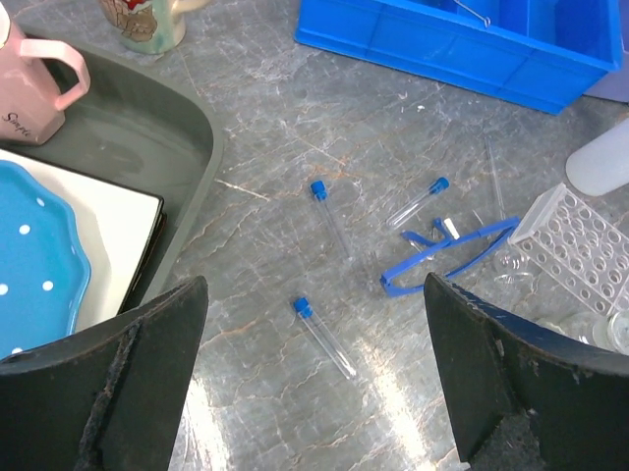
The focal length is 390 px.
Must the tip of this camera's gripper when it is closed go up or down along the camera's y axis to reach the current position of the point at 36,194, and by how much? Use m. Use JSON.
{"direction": "up", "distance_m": 0.050}

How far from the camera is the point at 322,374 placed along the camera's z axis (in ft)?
1.108

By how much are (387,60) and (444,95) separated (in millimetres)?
79

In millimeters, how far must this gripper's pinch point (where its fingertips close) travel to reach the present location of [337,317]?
214

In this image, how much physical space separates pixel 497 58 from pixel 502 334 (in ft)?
1.362

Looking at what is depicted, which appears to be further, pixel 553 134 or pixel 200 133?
pixel 553 134

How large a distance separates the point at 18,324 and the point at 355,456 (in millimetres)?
277

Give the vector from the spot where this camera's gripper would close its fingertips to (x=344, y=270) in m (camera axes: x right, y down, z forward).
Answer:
(0.025, 0.013, 0.220)

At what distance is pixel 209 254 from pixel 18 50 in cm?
20.6

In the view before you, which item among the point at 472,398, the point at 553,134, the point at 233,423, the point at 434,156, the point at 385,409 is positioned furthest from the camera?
the point at 553,134

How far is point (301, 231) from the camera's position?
1.229 ft

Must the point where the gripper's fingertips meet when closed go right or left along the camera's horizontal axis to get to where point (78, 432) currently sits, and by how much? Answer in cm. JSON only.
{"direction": "left", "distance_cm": 4.3}

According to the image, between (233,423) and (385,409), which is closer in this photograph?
(233,423)

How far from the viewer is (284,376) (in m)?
0.332

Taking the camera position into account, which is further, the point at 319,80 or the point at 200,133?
the point at 319,80

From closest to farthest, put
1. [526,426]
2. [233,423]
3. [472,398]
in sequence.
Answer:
[526,426], [472,398], [233,423]

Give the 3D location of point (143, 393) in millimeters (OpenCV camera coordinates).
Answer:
(-44, 39, 95)

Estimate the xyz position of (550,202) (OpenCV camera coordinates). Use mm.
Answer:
(237, -35, 392)

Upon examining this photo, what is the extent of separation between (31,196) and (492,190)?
1.409 feet

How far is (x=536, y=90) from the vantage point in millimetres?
440

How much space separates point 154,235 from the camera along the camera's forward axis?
1.066ft

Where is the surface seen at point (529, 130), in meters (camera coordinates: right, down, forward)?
(0.250, -0.128, 0.458)

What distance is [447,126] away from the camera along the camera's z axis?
0.440 m

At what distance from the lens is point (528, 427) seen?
2.99 inches

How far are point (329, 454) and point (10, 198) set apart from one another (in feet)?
1.053

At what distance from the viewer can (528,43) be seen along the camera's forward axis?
0.381 meters

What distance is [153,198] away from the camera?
0.314m
